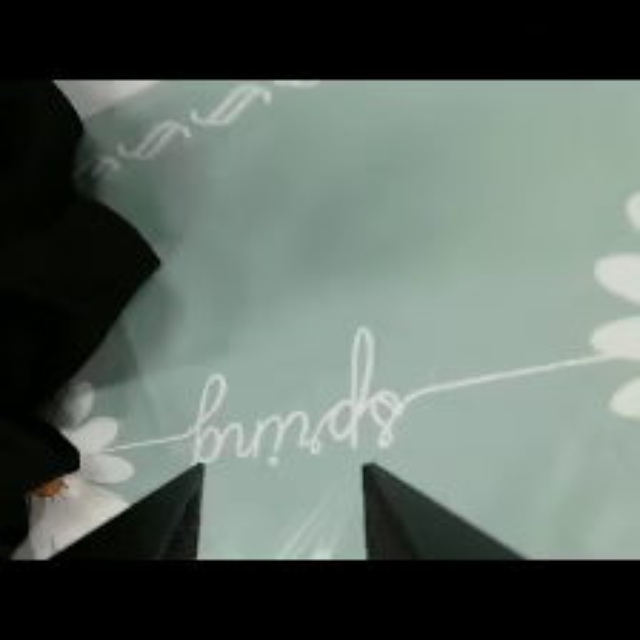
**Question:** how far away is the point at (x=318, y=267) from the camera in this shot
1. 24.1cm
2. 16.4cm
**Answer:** 1. 24.1cm

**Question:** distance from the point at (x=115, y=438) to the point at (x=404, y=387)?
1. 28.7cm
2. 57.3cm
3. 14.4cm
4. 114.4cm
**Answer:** 3. 14.4cm

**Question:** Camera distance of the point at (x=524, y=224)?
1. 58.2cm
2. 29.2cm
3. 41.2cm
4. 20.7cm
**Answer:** 4. 20.7cm

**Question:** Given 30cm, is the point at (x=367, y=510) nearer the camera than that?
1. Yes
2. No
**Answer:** 1. Yes

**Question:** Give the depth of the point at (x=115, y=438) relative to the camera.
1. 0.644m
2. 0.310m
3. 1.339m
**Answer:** 2. 0.310m

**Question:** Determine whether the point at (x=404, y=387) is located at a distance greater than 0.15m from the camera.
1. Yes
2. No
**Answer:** 1. Yes

